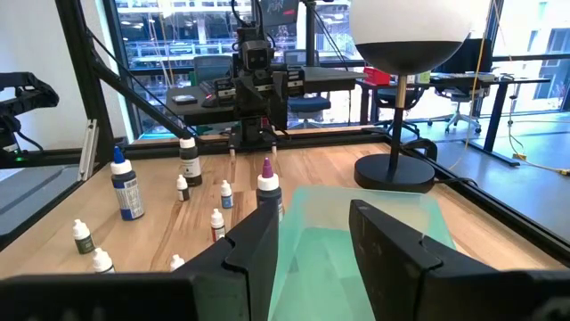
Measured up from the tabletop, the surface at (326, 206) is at 3.8 cm.
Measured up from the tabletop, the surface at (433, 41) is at 25.8 cm.
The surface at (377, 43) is 25.5 cm above the tabletop.
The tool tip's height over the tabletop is 20.4 cm.
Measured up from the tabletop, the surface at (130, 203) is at 3.1 cm.
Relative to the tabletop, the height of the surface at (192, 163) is 4.6 cm.
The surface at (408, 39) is 26.1 cm above the tabletop.
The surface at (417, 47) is 24.8 cm above the tabletop.
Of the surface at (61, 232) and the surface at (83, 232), the surface at (61, 232) is lower.
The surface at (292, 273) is 0.0 cm above the tabletop.
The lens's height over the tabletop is 26.4 cm.
